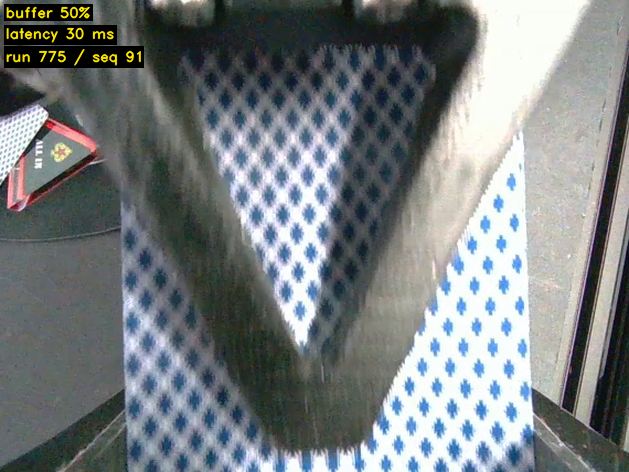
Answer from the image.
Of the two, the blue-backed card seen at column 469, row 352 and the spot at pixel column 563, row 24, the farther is the blue-backed card seen at column 469, row 352.
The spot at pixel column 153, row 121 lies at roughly 5.0 cm from the camera.
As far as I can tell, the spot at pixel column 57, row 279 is 27.0 cm from the camera.
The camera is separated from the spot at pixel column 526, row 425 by 6.7 cm.
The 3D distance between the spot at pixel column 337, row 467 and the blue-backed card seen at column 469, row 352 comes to 2.7 cm.
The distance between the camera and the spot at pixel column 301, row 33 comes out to 5.6 cm.
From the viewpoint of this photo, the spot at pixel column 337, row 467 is 6.5 cm away.
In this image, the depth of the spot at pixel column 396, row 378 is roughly 6.2 cm.
